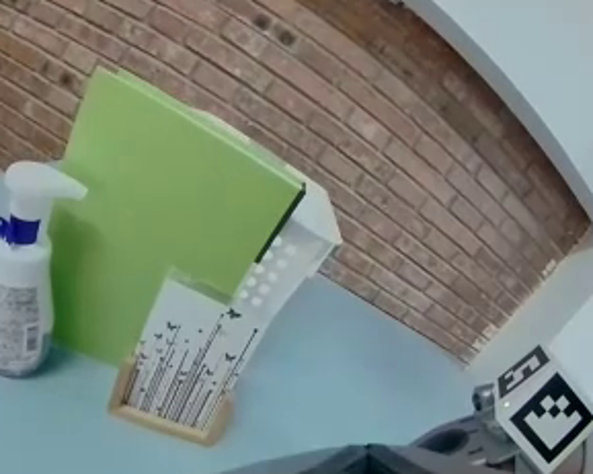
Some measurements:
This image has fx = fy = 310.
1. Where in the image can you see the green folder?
x=171, y=214
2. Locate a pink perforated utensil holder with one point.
Not in frame
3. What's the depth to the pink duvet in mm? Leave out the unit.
Not in this picture
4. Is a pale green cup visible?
No
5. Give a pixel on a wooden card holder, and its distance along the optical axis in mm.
x=165, y=425, 247 mm
